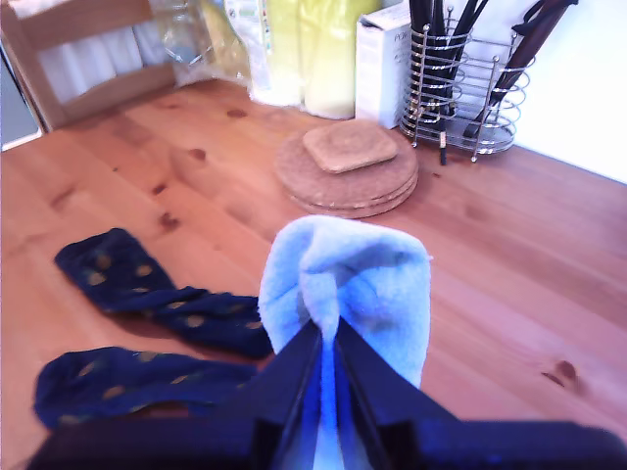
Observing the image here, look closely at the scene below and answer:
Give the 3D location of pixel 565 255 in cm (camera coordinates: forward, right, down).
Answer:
(47.0, 25.9, 1.9)

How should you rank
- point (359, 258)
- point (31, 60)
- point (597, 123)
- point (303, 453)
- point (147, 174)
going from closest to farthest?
point (303, 453), point (359, 258), point (597, 123), point (147, 174), point (31, 60)

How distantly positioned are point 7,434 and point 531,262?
1.623ft

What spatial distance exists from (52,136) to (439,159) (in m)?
0.60

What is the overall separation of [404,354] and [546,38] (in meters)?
0.53

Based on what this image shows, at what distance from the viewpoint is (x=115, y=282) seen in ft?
1.43

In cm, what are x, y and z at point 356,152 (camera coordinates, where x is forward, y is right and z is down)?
(54.4, 4.4, -10.5)

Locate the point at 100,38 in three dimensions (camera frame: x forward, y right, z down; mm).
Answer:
(747, -369, -334)

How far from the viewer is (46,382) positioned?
360 millimetres

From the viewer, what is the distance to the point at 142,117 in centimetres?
73.9

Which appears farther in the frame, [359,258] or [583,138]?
[583,138]

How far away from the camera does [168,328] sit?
0.41 metres

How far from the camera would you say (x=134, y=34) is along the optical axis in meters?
0.79

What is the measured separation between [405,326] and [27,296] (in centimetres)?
45.7

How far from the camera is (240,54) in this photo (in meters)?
0.75

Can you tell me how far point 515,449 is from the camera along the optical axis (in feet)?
0.17

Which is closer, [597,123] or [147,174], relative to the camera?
[597,123]

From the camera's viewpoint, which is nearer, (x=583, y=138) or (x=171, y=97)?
(x=583, y=138)

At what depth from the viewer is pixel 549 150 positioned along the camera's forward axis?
60.7 centimetres

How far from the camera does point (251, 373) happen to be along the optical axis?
0.36m

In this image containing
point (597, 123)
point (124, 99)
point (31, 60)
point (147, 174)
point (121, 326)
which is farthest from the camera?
point (124, 99)

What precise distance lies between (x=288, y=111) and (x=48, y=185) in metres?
0.37

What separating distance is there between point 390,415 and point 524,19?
0.57 m
